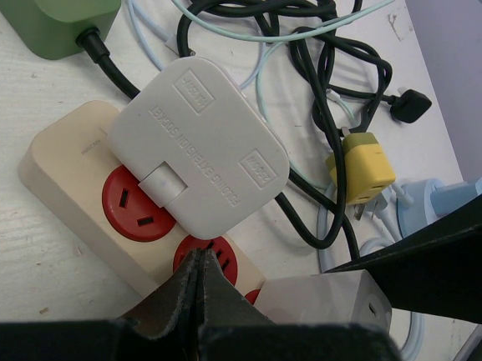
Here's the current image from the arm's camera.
The yellow plug at [361, 167] or the strip at [56, 175]: which one is farther away from the camera?
Answer:
The yellow plug.
Find the depth of the large white adapter at [198, 142]. In cm, please. Round it.
Answer:
Around 12 cm.
To pick up the large white adapter at [198, 142], how wide is it across in cm? Round it.
Answer:
Around 5 cm.
What's the distance between the large white adapter at [198, 142] and the yellow plug at [361, 167] in cm? Round it.
Answer:
Around 16 cm.
